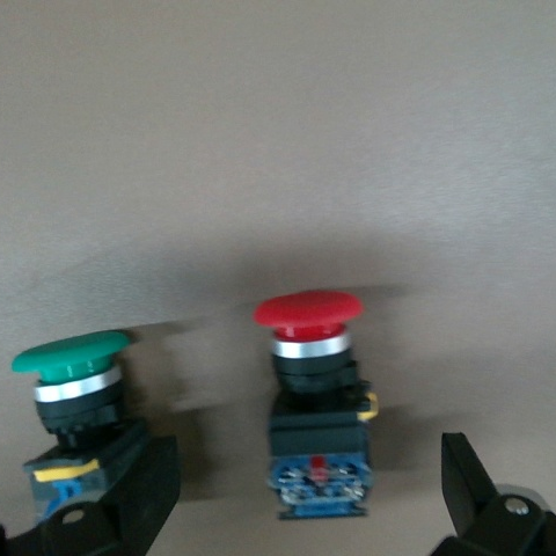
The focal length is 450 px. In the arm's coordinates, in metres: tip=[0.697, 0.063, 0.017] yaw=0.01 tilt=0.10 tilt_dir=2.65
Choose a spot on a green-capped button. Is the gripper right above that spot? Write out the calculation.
Green-capped button: at (75, 358)
Spot straight below the gripper: (310, 443)
Gap right in the picture: about -0.086 m
Gap up in the picture: about 0.032 m
Picture right, in the arm's axes = (cos(yaw), sin(yaw)) = (cos(0.01), sin(0.01)) = (1.000, 0.010)
Picture up, in the arm's axes = (-sin(yaw), cos(yaw)) = (-0.010, 1.000)
Move = gap right * picture right + gap up * picture up = -0.086 * (1.000, 0.010) + 0.032 * (-0.010, 1.000) = (-0.086, 0.031) m
Target = tip + move = (0.697, 0.063) + (-0.086, 0.031) = (0.611, 0.094) m
Distance to move = sqrt((-0.086)^2 + 0.031^2) = 0.091 m
Lined up (within 0.02 m)? 0.091 >= 0.02, so no
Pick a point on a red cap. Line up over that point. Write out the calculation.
Red cap: at (312, 315)
Spot straight below the gripper: (310, 443)
Gap right in the picture: about 0.001 m
Gap up in the picture: about 0.048 m
Picture right, in the arm's axes = (cos(yaw), sin(yaw)) = (cos(0.01), sin(0.01)) = (1.000, 0.010)
Picture up, in the arm's axes = (-sin(yaw), cos(yaw)) = (-0.010, 1.000)
Move = gap right * picture right + gap up * picture up = 0.001 * (1.000, 0.010) + 0.048 * (-0.010, 1.000) = (0.001, 0.048) m
Target = tip + move = (0.697, 0.063) + (0.001, 0.048) = (0.698, 0.111) m
Distance to move = sqrt(0.001^2 + 0.048^2) = 0.048 m
Lined up before moving (within 0.02 m)? 0.048 >= 0.02, so no
